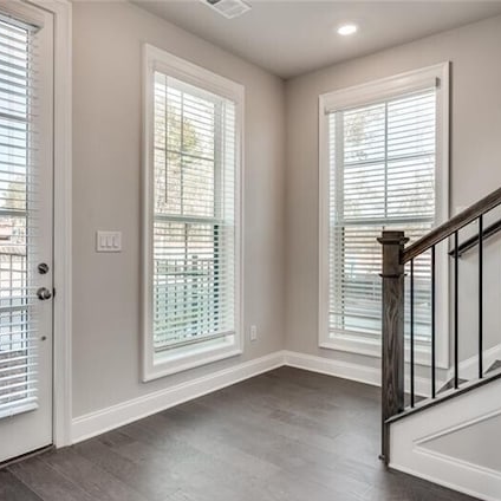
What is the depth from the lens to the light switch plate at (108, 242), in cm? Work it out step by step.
Opposite edges: (95, 241), (122, 241)
Actual size parallel to the image plane ≈ 16.6 cm
Apparent size = 122 − 95 = 27 px
Focal length ≈ 430 px
Depth = focal length × actual size / apparent size = 430 × 16.6 / 27 = 264.4 cm
